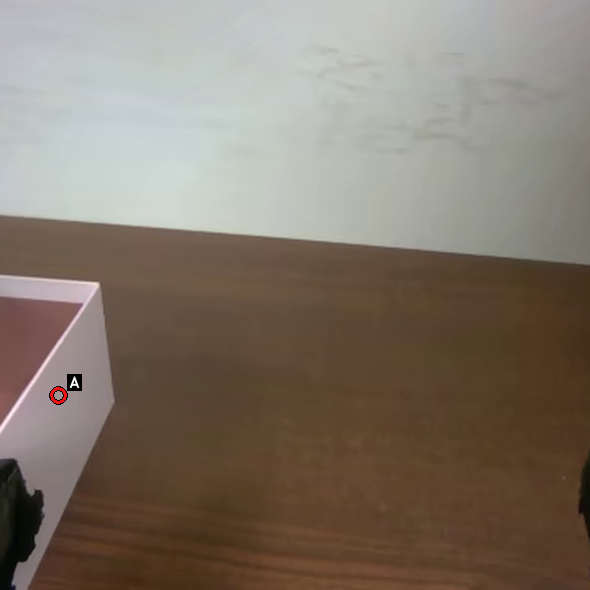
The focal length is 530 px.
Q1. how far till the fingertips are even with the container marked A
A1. ~14.6 centimetres

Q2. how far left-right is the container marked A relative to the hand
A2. 11.2 centimetres to the left

